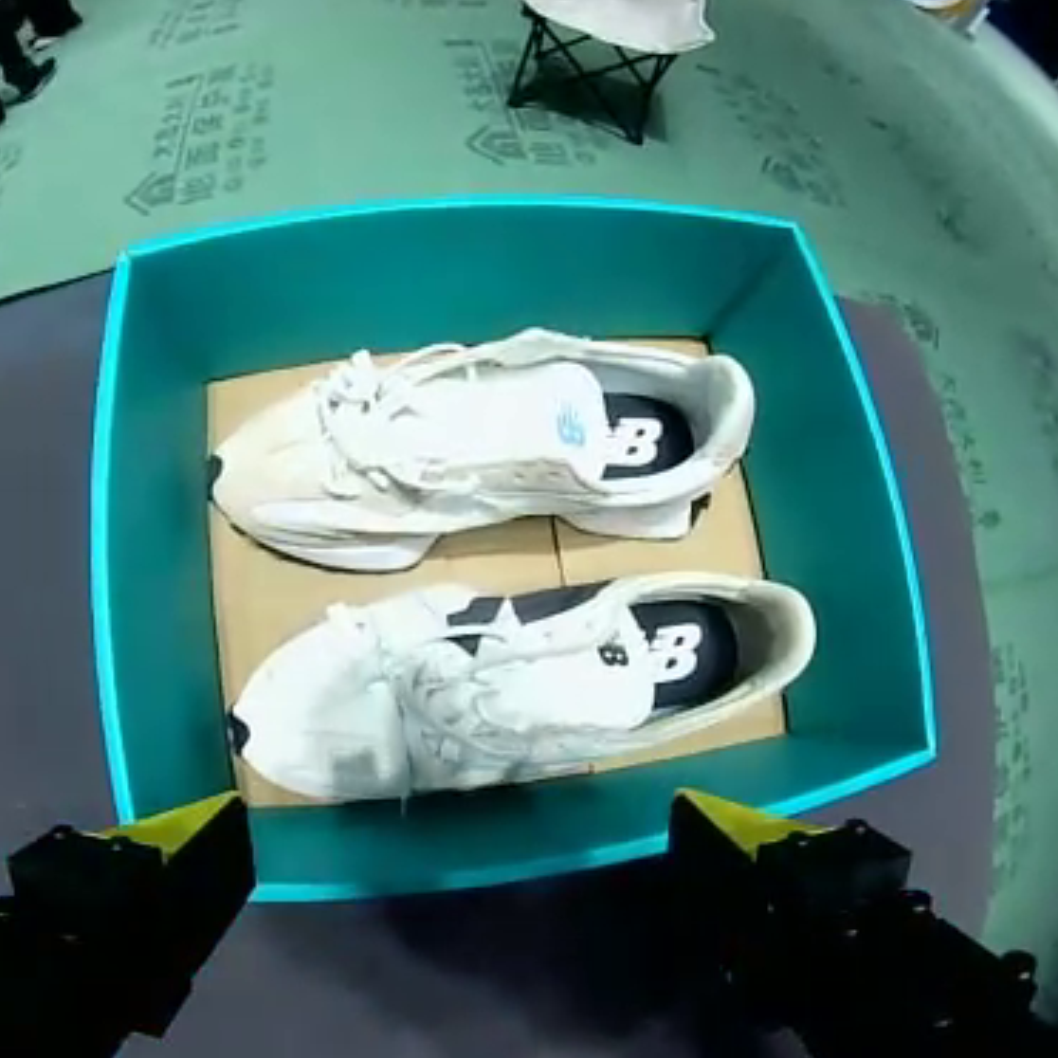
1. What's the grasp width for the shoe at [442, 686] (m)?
~0.084 metres
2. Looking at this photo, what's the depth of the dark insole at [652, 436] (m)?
~0.326 metres
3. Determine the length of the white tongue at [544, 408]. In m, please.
~0.093 metres
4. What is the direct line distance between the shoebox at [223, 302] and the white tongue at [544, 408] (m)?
~0.184 metres
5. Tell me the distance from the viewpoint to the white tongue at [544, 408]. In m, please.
~0.279 metres
